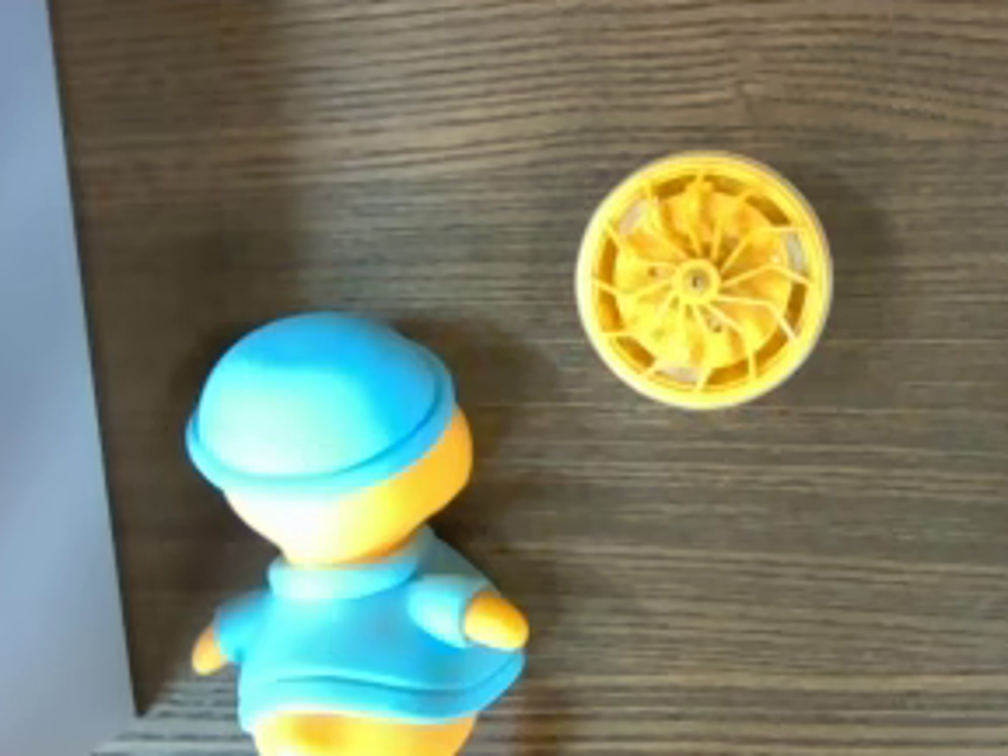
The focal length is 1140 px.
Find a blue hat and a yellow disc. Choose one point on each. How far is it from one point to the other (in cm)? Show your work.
Blue hat: pixel (330, 404), depth ~ 21.9 cm
Yellow disc: pixel (705, 267), depth ~ 22.7 cm
Offset in the image plane ~ 7.7 cm
Depth offset = 22.7 - 21.9 = 0.8 cm
Total distance = sqrt(offset in the image plane**2 + depth offset**2) = sqrt(7.7**2 + 0.8**2) = 7.7 cm
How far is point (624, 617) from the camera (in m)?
0.27
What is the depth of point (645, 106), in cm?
24.9
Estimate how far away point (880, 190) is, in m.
0.25
